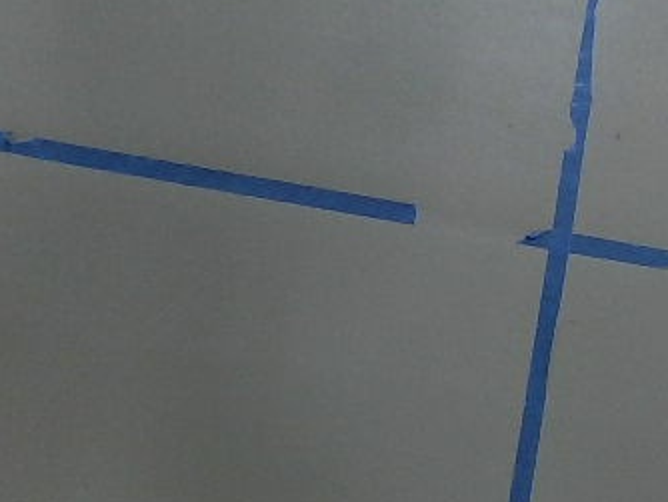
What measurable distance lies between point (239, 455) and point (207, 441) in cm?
1.6

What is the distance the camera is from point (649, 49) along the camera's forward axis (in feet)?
1.47

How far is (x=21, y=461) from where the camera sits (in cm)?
44.6

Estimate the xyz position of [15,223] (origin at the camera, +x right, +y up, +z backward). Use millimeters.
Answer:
(-147, 14, -453)

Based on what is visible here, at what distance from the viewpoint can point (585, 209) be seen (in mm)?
446

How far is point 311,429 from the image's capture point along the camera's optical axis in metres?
0.44

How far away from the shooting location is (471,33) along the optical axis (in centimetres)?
45.2

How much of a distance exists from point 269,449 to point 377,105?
17.0 centimetres

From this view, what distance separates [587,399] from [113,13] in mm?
296

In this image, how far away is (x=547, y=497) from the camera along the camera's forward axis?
43.8cm

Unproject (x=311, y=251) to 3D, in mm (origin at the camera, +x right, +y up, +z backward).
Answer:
(-11, 0, -448)

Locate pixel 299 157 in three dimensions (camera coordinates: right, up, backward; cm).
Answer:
(-1.7, 4.6, -45.1)

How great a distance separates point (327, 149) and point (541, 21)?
12.6cm

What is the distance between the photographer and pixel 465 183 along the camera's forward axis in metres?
0.45

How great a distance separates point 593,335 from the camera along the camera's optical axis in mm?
442

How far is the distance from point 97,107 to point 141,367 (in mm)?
125

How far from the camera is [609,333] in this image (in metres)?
0.44

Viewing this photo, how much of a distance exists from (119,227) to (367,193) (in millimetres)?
117
